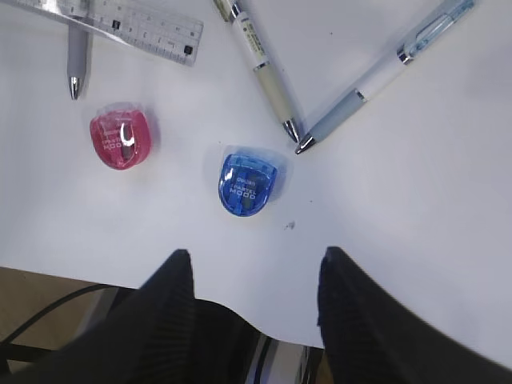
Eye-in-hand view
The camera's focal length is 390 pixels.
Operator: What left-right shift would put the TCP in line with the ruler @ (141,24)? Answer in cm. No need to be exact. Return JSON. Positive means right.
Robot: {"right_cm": -7}
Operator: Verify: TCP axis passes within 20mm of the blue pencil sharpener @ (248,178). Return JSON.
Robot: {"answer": false}
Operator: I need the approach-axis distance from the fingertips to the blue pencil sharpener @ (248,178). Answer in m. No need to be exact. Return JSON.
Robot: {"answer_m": 0.14}
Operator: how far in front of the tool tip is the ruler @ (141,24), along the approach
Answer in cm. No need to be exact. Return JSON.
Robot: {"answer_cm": 19}
